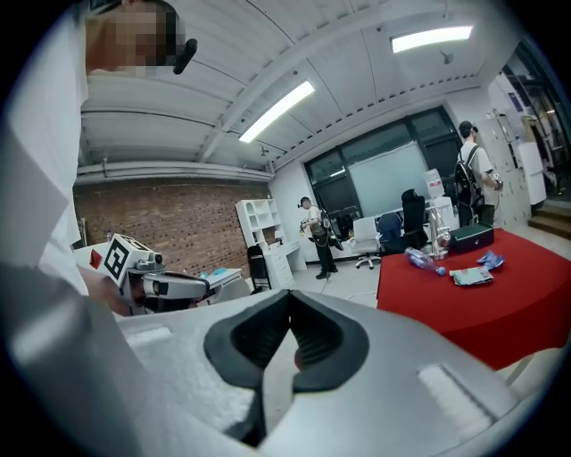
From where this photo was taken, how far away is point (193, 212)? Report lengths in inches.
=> Roughly 80.8 inches.
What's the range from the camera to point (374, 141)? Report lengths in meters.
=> Estimated at 2.405 meters.
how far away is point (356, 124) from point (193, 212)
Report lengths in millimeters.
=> My estimate is 3499 millimeters.
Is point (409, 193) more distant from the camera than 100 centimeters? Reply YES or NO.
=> YES
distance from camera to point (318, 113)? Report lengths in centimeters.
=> Roughly 202.3 centimeters from the viewpoint.
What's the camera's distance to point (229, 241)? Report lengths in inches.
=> Close to 97.6 inches.
